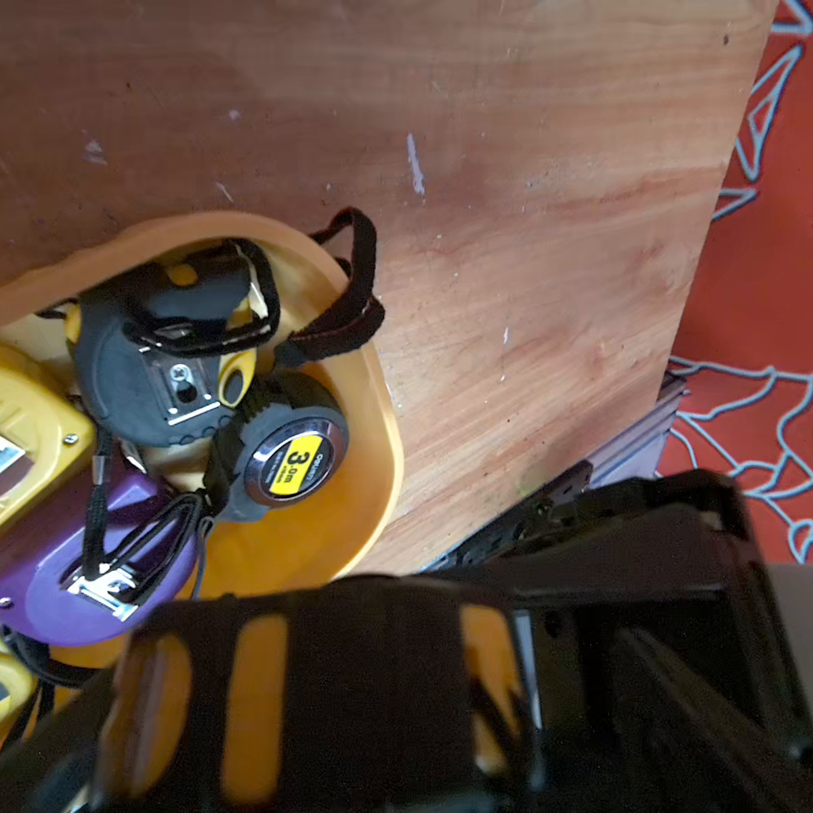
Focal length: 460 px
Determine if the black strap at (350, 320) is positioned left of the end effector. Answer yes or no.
yes
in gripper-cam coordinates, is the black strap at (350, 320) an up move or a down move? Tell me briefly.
Up, in the camera frame.
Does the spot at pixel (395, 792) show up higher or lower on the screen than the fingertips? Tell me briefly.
The spot at pixel (395, 792) is lower in the photo.
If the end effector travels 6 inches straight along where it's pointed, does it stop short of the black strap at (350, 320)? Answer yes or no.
no
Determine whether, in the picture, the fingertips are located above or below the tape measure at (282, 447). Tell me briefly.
In the picture, the fingertips are below the tape measure at (282, 447).
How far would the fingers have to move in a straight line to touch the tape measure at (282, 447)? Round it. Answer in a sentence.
I estimate 5 inches.
